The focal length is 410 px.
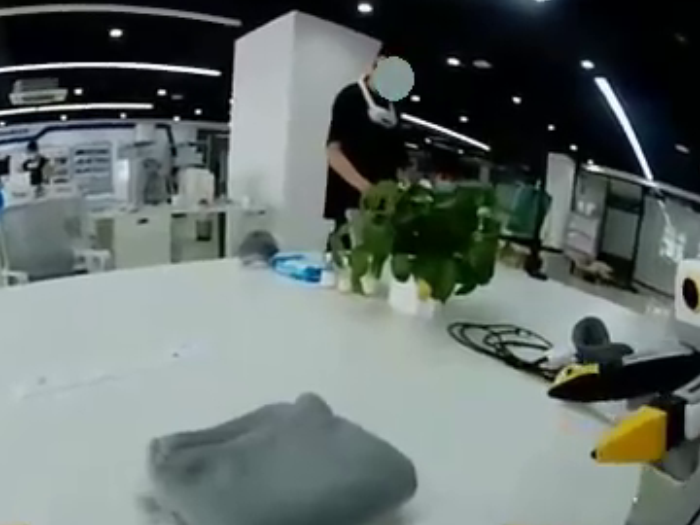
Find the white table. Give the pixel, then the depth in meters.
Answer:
(63, 382), 0.427 meters

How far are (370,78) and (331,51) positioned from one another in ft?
6.714

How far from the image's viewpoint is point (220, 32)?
4.053 meters

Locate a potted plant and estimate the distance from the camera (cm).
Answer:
(422, 236), 81.3 cm

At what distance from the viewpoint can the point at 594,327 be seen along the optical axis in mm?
772

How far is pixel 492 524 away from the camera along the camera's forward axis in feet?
1.008

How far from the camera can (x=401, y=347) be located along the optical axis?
2.318ft

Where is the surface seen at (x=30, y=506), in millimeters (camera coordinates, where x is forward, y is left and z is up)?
(221, 265, -193)

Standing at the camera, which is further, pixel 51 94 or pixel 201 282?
pixel 51 94

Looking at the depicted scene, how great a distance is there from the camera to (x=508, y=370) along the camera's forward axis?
67.2 centimetres

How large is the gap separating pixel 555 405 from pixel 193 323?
2.049 feet

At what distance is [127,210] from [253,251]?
182.0 centimetres

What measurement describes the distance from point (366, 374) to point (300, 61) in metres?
3.377

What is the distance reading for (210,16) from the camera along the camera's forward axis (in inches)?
137.69

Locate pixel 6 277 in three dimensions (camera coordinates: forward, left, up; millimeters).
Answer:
(1588, 1735, 23)

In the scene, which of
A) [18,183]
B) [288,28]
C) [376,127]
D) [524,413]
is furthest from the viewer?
[288,28]

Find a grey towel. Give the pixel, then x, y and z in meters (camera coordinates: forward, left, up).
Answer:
(280, 483), at (0.275, 0.049, -0.164)

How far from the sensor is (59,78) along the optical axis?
4.780 m

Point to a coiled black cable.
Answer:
(506, 343)

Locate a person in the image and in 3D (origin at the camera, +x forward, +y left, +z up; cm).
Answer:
(364, 139), at (176.5, -7.6, 54.5)

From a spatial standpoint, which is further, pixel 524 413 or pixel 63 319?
pixel 63 319

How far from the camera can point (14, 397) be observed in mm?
366
